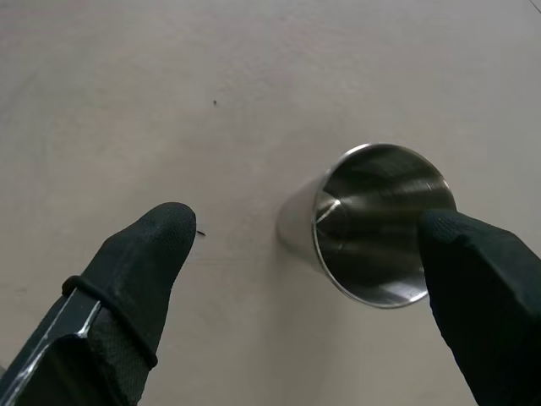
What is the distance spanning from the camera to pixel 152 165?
0.608 feet

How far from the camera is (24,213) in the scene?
169 millimetres

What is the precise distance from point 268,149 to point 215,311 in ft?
0.33

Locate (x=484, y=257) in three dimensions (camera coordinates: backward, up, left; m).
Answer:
(-0.065, -0.011, -0.044)

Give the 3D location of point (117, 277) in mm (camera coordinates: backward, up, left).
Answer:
(-62, -14, 28)

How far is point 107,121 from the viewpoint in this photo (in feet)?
0.60

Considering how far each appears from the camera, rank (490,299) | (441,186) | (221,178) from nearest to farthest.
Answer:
(490,299) → (441,186) → (221,178)

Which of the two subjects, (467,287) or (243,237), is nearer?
(467,287)

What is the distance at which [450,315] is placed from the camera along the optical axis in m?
0.08

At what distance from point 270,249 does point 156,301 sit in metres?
0.13

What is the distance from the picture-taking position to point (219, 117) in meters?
0.20

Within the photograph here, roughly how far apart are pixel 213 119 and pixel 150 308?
0.14 m

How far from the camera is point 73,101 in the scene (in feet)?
0.59

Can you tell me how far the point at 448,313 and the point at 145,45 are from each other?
0.20 m

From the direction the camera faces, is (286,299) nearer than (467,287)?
No

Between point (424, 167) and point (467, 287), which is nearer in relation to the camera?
point (467, 287)

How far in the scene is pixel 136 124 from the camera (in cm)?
18.5

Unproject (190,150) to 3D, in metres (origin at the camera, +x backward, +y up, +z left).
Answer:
(-0.191, 0.030, 0.042)

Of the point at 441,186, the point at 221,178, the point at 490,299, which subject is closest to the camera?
the point at 490,299

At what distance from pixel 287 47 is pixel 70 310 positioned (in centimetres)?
20.0

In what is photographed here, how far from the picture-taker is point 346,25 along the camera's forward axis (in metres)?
0.22

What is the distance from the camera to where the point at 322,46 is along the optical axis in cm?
21.6

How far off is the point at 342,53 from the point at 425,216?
16.5cm
